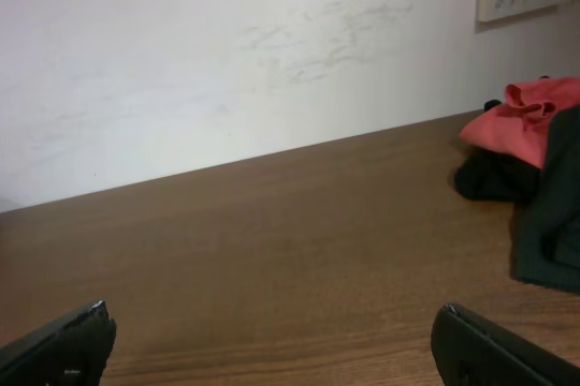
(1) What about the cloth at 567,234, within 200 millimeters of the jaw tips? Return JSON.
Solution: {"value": false}
